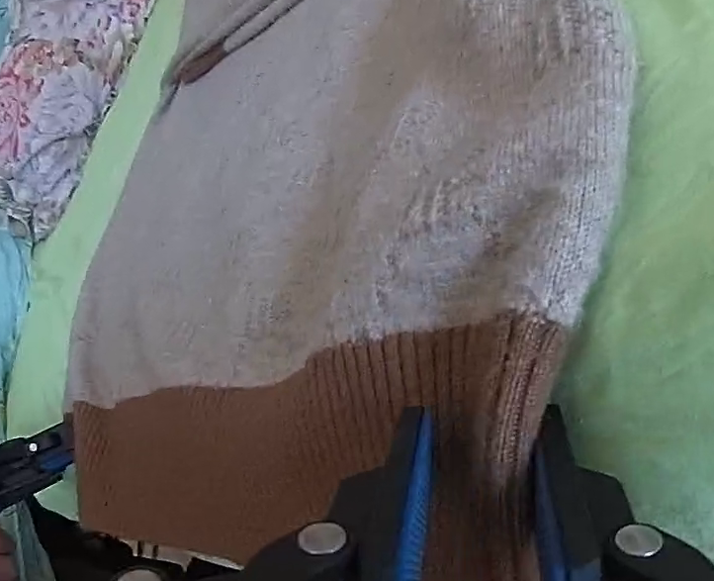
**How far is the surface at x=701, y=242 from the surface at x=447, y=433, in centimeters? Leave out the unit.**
6.3

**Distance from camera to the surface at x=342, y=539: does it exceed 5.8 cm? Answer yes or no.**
yes

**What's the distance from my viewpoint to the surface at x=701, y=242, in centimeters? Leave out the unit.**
9.3

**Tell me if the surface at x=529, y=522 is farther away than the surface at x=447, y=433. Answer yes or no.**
no

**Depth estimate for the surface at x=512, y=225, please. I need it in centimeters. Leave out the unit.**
12.4

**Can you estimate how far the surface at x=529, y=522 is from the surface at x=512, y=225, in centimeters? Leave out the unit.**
6.0

